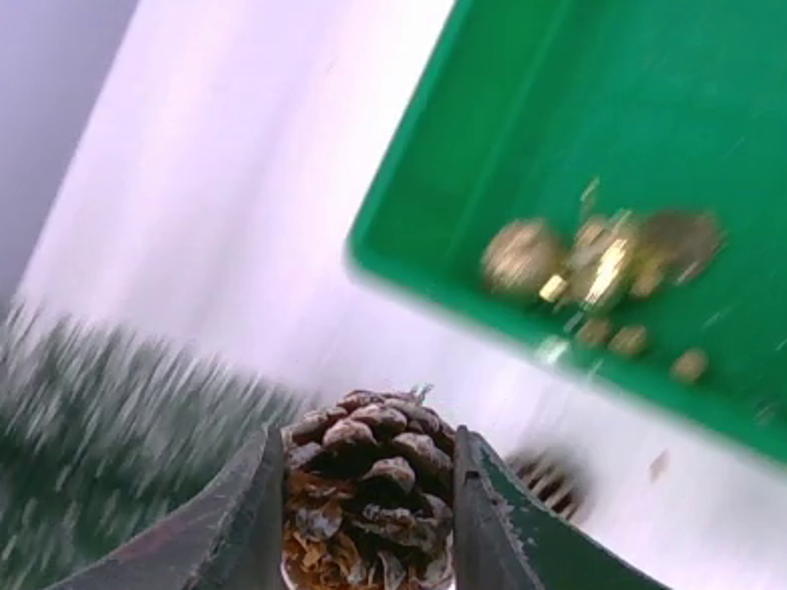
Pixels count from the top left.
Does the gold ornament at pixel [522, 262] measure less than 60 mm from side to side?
yes
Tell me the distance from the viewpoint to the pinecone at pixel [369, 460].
Looks like 139 mm.
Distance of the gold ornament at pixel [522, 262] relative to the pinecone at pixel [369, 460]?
The distance is about 235 mm.
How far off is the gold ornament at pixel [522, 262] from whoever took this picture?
I'd estimate 358 mm.
